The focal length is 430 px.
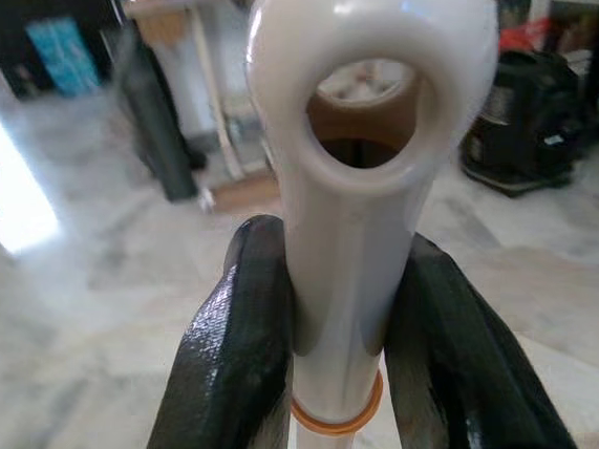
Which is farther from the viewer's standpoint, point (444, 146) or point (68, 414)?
point (68, 414)

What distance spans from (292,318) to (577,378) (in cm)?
104.7

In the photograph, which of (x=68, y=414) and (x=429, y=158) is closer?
(x=429, y=158)

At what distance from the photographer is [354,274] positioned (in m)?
0.068

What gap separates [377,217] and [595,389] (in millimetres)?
1064

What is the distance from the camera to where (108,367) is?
3.470ft

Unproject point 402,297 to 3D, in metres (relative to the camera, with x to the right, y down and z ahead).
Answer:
(0.019, 0.013, 0.079)

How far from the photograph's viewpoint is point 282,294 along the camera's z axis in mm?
70

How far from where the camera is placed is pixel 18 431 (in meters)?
0.961

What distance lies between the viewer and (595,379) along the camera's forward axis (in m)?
0.889

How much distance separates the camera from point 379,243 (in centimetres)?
6.4

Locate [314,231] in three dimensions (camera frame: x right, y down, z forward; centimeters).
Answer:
(0.2, 0.1, 6.4)

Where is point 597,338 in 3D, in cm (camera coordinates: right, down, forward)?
(65.7, 25.1, 94.1)

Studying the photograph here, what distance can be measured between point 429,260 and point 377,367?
3.3cm

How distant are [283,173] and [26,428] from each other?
3.867ft

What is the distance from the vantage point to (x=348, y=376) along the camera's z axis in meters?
0.091

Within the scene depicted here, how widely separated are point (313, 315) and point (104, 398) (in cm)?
108.9

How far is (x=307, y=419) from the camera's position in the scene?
0.348 feet

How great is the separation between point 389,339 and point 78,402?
1.118 meters

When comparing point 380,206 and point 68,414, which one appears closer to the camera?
point 380,206

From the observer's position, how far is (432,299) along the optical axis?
7.0 cm
